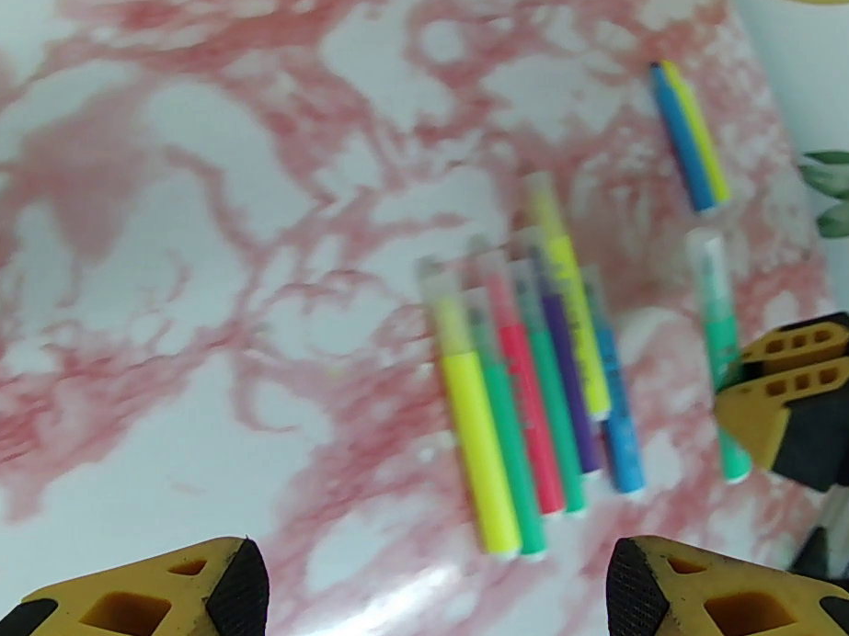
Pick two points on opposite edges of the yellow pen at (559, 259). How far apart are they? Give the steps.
Actual span ≈ 13.1 cm
Opposite edges: (535, 173), (605, 417)
Apparent span = √((605 - 535)² + (417 - 173)²) = 254 px
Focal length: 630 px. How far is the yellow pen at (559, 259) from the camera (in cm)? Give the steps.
Depth = focal length · actual span / apparent span = 630 · 13.1 / 254 = 32.5 cm
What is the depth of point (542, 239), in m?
0.32
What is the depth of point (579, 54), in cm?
38.4
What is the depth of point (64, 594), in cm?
6.3
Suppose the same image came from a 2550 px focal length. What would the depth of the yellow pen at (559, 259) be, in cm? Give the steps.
Depth = focal length · actual span / apparent span = 2550 · 13.1 / 254 = 131.5 cm
